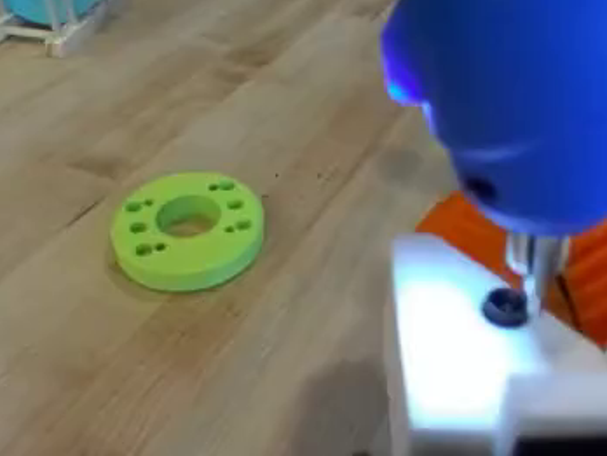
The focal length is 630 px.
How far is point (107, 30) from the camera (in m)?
0.622
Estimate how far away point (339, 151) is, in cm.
48.5
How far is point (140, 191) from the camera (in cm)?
40.5
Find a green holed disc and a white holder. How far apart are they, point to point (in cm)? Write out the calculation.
Green holed disc: at (189, 221), depth ≈ 40.8 cm
White holder: at (2, 27), depth ≈ 58.8 cm
Offset across the image ≈ 27.4 cm
Depth offset = 58.8 - 40.8 = 18.0 cm
Distance = √(offset across the image² + depth offset²) = √(27.4² + 18.0²) = 32.8 cm
